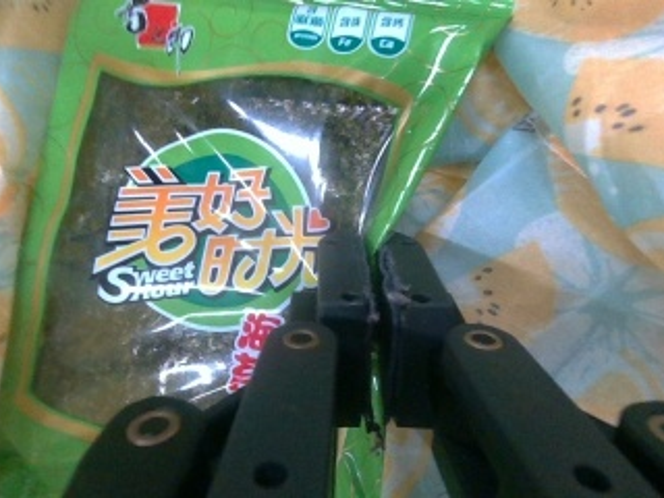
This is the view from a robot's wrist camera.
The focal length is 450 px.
Q1. Depth ordering question: the fruit-print cloth bag seen at <609, 187> in front of the green snack packet seen at <194, 227> relative to the camera? True or false?
A1. true

Q2. From this vantage point, how far off is the point at <241, 48>?
A2. 9.9 cm from the camera.

Q3. So how far away from us is the point at <515, 216> in this picture?
A3. Roughly 9.1 cm.

Q4. Tell me the distance between the point at <92, 121> and the green snack packet seen at <194, 227>.
A4. Around 3.5 cm.

Q5. Give an estimate of the distance between the point at <19, 152> and the fruit-print cloth bag seen at <609, 187>.
A5. Approximately 12.7 cm.

Q6. Quick one: depth of the point at <389, 94>?
A6. It's about 9.5 cm away.

